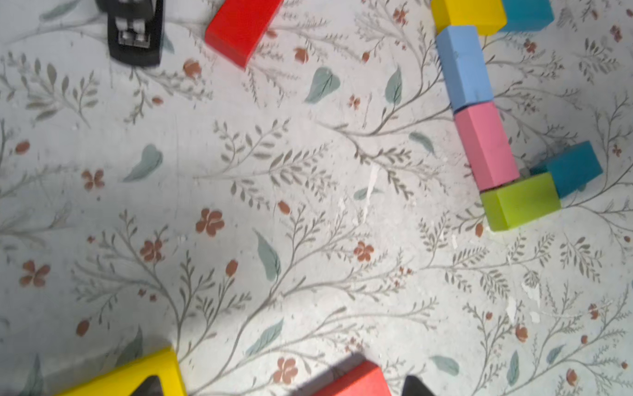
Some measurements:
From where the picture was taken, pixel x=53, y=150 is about 6 inches away.
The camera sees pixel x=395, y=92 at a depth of 10 inches.
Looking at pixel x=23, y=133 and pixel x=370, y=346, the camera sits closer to pixel x=23, y=133.
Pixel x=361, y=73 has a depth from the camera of 10 inches.
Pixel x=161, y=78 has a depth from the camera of 7 inches.
